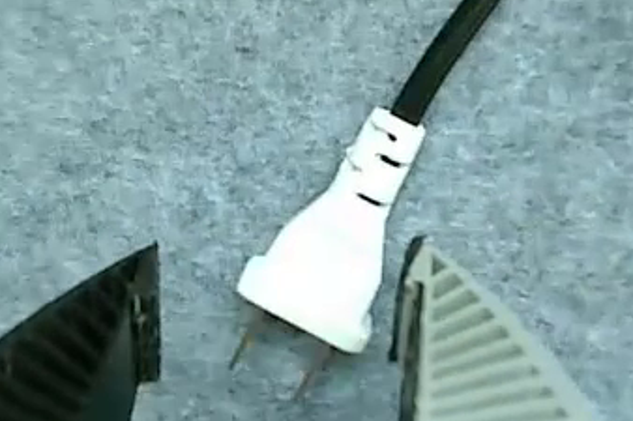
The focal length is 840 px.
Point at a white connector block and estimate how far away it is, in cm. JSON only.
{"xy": [317, 279], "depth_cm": 17.4}
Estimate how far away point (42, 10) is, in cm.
19.6
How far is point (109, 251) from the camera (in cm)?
19.4
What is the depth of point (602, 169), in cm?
17.3
